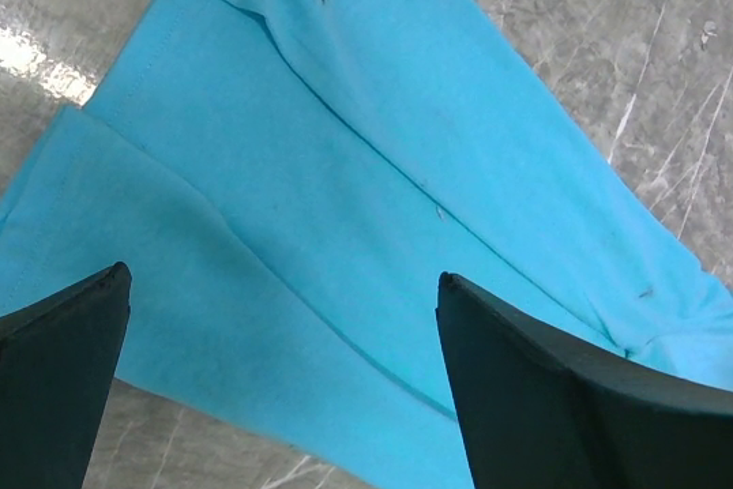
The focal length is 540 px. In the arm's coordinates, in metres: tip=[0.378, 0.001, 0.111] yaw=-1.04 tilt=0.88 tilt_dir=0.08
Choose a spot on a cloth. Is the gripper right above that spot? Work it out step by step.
Cloth: pixel (312, 136)
Going straight down, the gripper lands at: (188, 234)
Error right in the image ≈ 0.059 m
Error up in the image ≈ 0.044 m
Image right, in the arm's axes = (cos(yaw), sin(yaw)) = (cos(-1.04), sin(-1.04)) = (0.506, -0.862)
Image up, in the arm's axes = (-sin(yaw), cos(yaw)) = (0.862, 0.506)
Move = error right × image right + error up × image up = 0.059 × (0.506, -0.862) + 0.044 × (0.862, 0.506) = (0.068, -0.029) m
New position = tip + move = (0.378, 0.001) + (0.068, -0.029) = (0.446, -0.028) m
Distance to move = √(0.068² + (-0.029)²) = 0.074 m
Lined up (within 0.02 m)? 0.074 ≥ 0.02, so no
